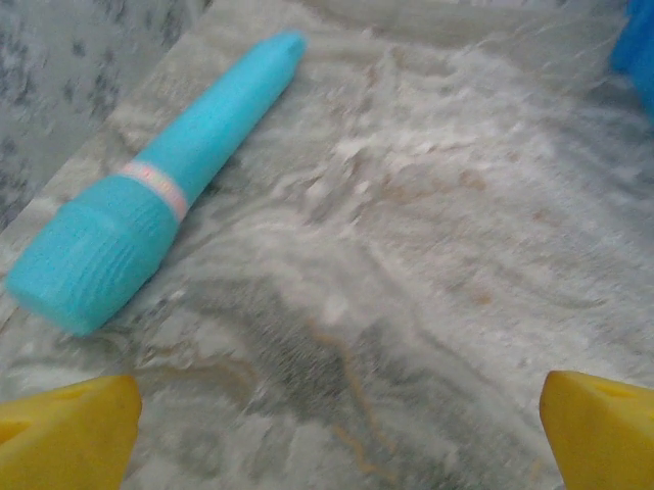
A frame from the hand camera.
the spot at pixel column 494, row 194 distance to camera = 21.7 cm
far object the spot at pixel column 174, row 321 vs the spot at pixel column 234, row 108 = The spot at pixel column 234, row 108
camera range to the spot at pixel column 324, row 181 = 22.5 cm
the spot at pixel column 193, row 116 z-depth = 20.7 cm
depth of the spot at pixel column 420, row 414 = 15.2 cm
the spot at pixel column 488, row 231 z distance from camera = 20.3 cm
